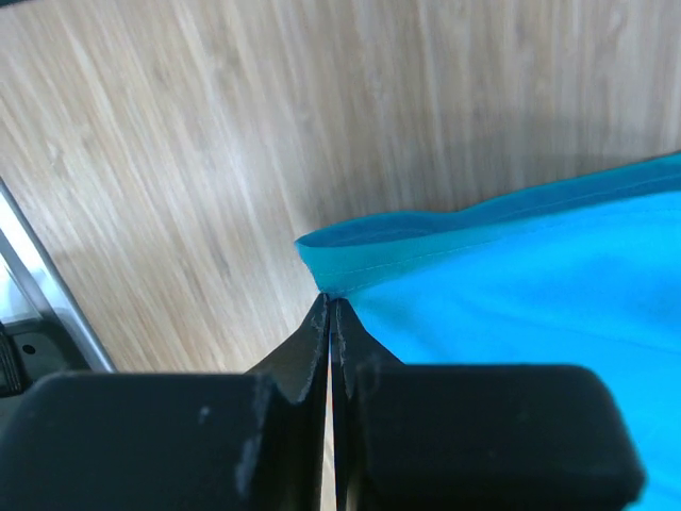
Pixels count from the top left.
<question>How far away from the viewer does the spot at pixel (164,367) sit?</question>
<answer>22.5 cm.</answer>
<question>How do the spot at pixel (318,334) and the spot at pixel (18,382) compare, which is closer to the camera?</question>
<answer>The spot at pixel (318,334).</answer>
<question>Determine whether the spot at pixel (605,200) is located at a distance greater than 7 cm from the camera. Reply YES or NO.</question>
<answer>YES.</answer>
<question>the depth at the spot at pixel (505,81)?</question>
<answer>16.0 cm.</answer>
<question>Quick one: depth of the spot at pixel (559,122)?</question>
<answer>16.7 cm.</answer>
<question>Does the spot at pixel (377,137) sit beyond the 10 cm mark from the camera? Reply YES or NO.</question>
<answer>YES.</answer>
